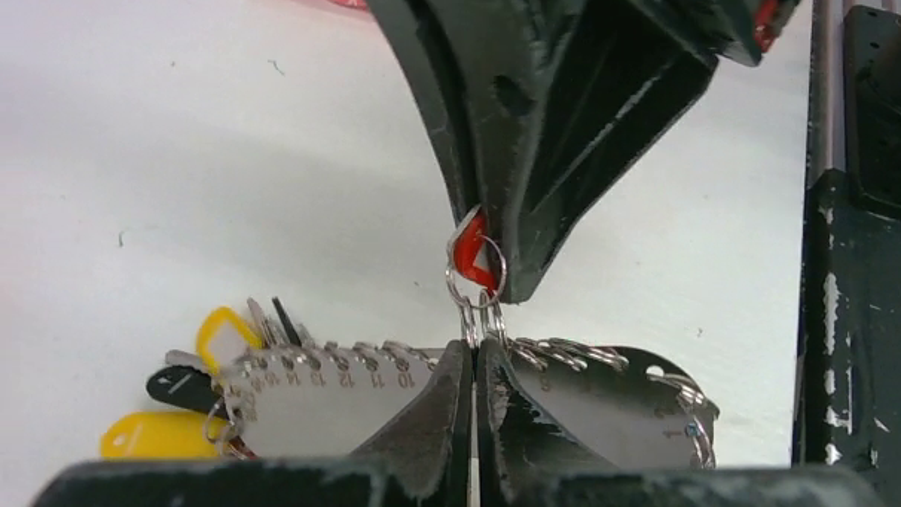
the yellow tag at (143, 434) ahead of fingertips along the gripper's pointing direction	0.9 cm
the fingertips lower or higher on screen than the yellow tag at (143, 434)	Higher
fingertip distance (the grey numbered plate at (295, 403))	6.8 cm
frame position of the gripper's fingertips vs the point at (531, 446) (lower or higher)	Higher
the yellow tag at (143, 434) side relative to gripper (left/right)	Left
